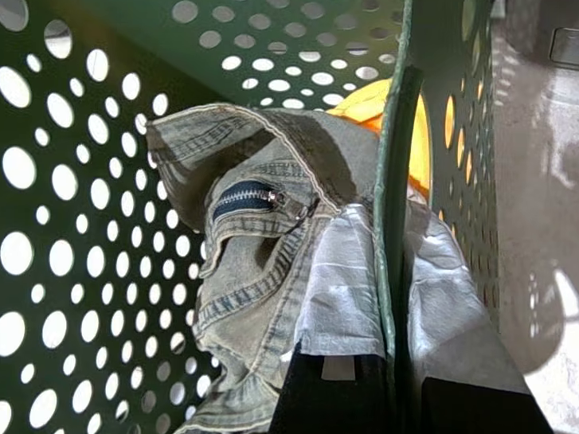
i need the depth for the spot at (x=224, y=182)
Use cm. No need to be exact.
31cm.
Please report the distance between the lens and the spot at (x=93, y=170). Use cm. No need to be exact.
26cm.
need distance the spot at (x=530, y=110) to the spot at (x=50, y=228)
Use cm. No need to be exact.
69cm.
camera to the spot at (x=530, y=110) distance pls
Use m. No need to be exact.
0.72m.
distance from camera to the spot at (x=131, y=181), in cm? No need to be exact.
28cm.
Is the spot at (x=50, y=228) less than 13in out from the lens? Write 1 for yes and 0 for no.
1
